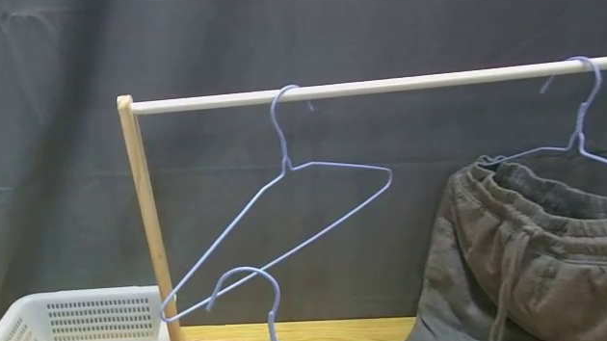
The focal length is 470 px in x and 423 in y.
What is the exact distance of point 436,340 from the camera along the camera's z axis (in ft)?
2.38

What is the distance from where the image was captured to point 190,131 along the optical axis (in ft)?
2.32

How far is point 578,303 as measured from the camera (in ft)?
1.72

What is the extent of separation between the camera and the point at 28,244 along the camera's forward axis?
0.69 metres

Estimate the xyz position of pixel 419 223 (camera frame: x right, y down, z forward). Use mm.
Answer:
(170, 91, 755)

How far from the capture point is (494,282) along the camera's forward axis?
2.158 ft

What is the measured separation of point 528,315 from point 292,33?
476 mm

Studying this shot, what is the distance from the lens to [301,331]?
0.76 metres

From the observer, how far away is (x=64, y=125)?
637mm

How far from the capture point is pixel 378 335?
0.75m

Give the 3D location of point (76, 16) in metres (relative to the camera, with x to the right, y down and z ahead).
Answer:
(-0.293, -0.223, 0.597)

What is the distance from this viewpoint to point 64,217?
684 mm

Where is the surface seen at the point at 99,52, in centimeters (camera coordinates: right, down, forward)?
(-27.3, -17.7, 62.0)
